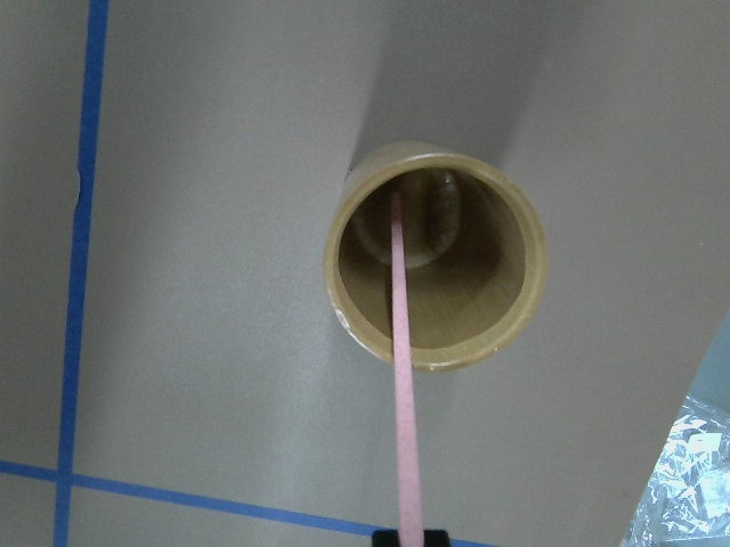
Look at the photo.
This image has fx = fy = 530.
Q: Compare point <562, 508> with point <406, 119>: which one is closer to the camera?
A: point <406, 119>
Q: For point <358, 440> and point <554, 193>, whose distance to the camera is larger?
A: point <358, 440>
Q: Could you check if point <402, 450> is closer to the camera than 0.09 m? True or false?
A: False.
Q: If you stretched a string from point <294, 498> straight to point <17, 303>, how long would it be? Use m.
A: 0.221
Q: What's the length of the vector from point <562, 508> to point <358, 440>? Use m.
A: 0.156
